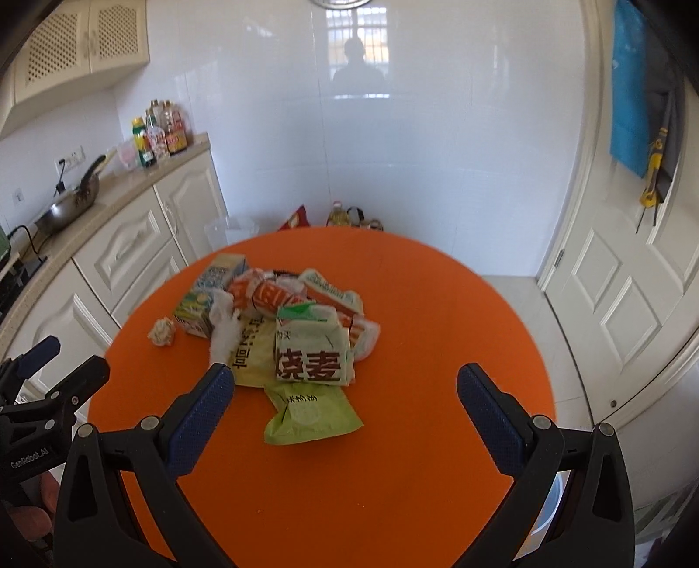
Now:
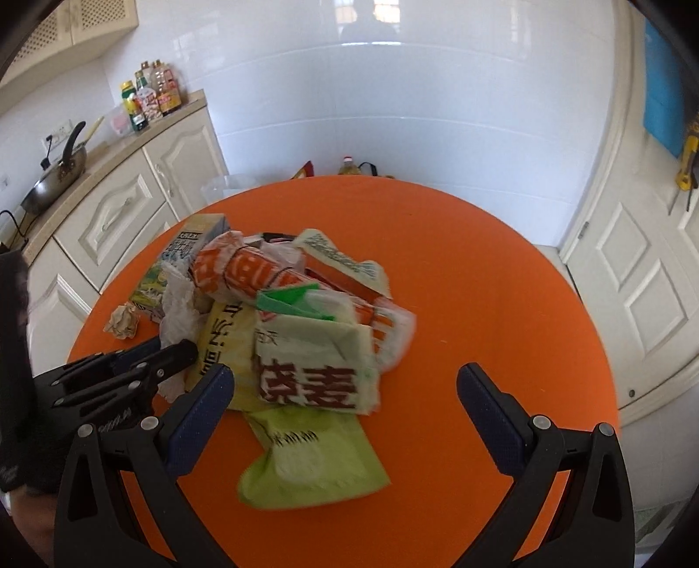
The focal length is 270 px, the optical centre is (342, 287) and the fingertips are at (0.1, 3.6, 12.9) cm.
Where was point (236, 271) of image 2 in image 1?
[261, 295]
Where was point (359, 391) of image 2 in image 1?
[342, 368]
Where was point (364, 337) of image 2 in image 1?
[345, 332]
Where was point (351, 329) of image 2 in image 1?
[336, 326]
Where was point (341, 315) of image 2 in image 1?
[331, 318]
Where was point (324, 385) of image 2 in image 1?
[320, 364]
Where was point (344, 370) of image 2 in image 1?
[332, 354]
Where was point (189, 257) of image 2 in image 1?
[221, 286]
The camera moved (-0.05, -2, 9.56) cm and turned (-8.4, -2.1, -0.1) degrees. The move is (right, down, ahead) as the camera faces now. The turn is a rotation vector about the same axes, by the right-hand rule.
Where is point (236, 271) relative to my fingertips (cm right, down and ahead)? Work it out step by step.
Match in image 1: (261, 295)
Lens distortion: too large to triangulate
Depth by eye: about 17.2 cm
Right of the camera: about -7.2 cm
Down from the camera: about -1.1 cm
From the fingertips = (right, down, depth) - fingertips = (-7.2, -1.1, 17.2) - (0.1, 3.6, 12.9) = (-7.3, -4.7, 4.3) cm
Between the fingers? no
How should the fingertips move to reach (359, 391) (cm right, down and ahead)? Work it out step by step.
Match in image 1: (342, 368)
Lens distortion: small
With the camera's turn undone = (342, 368) rotated by (8.4, 2.1, 0.1) degrees = (352, 326)
Disparity in y = 326 - 391 = -65 px
Pixels from centre = 326 - 287 = 39 px
Depth = (focal length * move down - pixels from centre * move ahead) / disparity = (270 * (-2) - 39 * 9.56) / (-65) = (-540 - 372.84) / (-65) = -912.84 / (-65) = 14.0 cm
Right of the camera: about 0.9 cm
Down from the camera: about 5.7 cm
From the fingertips = (right, down, depth) - fingertips = (0.9, 5.7, 14.0) - (0.1, 3.6, 12.9) = (0.8, 2.1, 1.1) cm
Between the fingers? no
